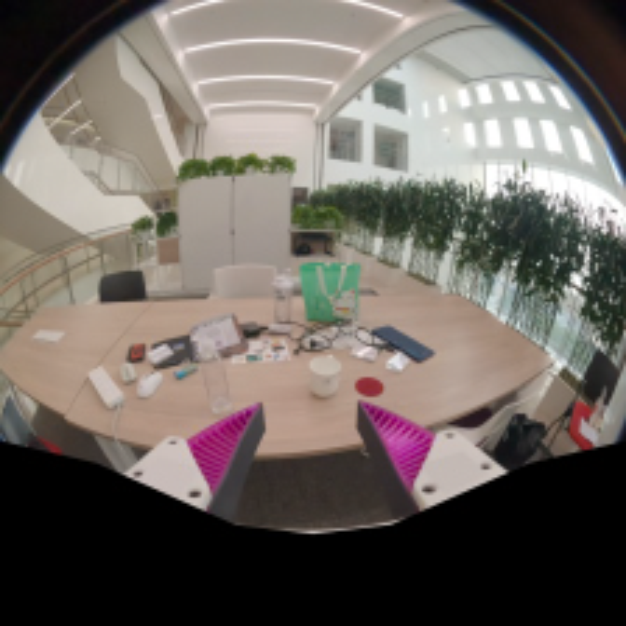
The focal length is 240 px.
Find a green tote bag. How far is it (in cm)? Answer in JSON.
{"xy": [328, 289], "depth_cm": 107.7}
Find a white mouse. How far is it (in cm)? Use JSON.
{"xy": [149, 384], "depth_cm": 58.9}
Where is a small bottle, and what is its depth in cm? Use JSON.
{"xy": [213, 373], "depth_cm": 52.5}
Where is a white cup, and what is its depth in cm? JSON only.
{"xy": [325, 370], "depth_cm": 68.2}
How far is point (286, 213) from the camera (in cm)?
315.2
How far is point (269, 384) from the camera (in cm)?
71.4
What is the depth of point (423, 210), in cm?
309.1
